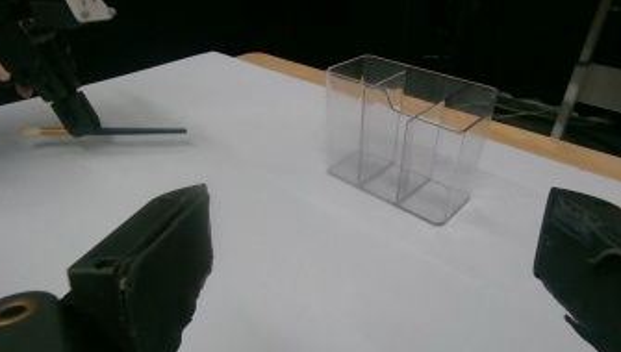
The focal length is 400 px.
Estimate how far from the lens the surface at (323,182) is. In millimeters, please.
Estimated at 379 millimeters.
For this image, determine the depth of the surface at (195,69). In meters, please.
Roughly 0.643 meters from the viewpoint.
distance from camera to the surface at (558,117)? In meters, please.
1.537 meters.
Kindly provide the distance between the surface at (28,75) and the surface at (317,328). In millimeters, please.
I get 331 millimeters.
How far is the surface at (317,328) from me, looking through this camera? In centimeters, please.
24.4 centimeters or so.
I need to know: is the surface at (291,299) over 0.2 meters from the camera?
Yes
